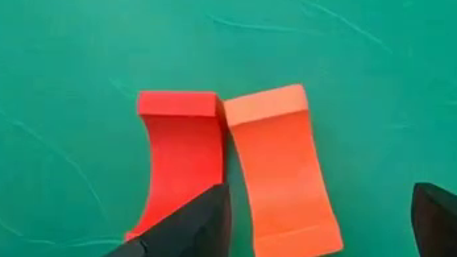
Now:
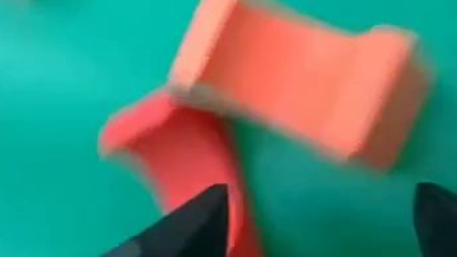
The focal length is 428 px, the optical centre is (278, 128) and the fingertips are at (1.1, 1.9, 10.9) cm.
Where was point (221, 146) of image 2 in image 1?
[222, 152]
